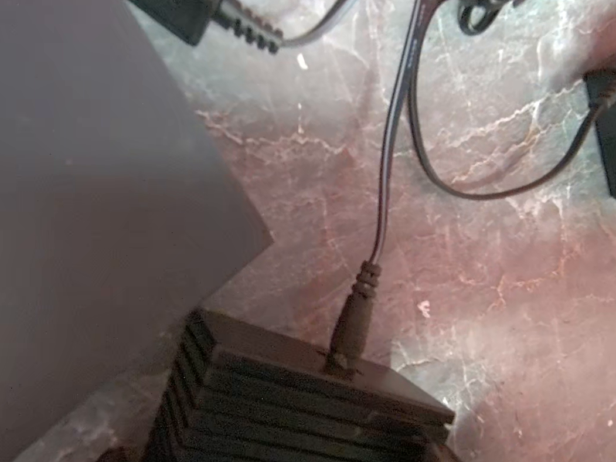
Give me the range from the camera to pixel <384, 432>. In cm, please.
It's roughly 9.0 cm from the lens.
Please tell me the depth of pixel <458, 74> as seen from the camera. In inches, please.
Roughly 5.2 in from the viewpoint.
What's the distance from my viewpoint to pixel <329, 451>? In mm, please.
I'd say 84 mm.
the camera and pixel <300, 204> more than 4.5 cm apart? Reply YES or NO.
YES
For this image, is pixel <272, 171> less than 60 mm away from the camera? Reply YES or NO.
NO
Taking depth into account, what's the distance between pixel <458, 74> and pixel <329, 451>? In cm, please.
Best guess: 11.2 cm.
